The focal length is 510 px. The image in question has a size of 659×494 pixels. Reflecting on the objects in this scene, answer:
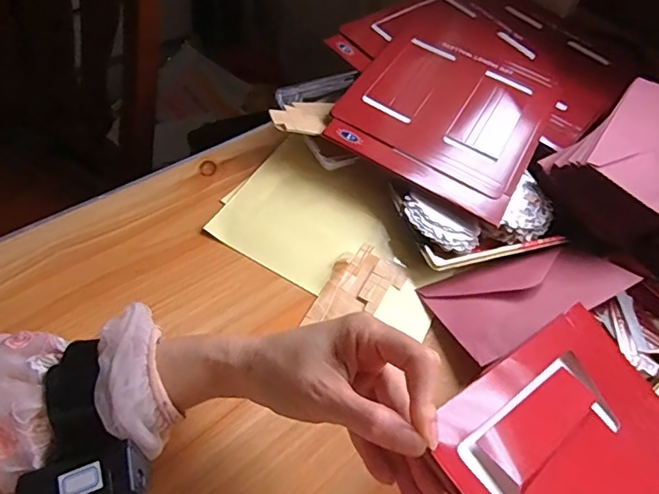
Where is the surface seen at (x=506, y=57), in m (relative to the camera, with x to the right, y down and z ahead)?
(0.219, -0.237, 0.646)

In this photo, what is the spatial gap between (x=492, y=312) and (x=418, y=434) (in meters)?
0.215

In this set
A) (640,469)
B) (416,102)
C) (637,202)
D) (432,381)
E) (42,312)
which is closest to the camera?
(432,381)

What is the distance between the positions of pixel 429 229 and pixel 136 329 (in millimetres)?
284

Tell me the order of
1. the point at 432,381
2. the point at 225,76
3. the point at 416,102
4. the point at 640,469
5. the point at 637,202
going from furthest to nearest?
1. the point at 225,76
2. the point at 416,102
3. the point at 637,202
4. the point at 640,469
5. the point at 432,381

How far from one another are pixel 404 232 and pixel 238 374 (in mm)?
253

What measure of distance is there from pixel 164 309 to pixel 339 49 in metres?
0.378

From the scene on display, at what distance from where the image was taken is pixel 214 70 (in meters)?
1.223

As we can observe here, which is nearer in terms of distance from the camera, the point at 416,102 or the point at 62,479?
the point at 62,479

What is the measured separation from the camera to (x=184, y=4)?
112.2 cm

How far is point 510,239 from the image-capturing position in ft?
1.689

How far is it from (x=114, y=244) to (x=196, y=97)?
86.8 centimetres

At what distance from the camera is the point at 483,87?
60.4 centimetres

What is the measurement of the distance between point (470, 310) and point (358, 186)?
16.3cm

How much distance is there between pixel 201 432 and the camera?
37.6cm

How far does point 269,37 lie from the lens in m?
1.178

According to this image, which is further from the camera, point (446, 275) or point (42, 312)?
point (446, 275)

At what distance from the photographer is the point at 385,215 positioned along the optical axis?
0.519 m

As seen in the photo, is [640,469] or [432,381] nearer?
[432,381]

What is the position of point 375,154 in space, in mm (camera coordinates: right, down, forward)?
(46, -96, 528)

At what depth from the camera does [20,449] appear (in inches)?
11.55

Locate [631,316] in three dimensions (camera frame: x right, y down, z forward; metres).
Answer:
(0.272, 0.061, 0.489)

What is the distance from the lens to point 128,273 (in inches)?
17.30
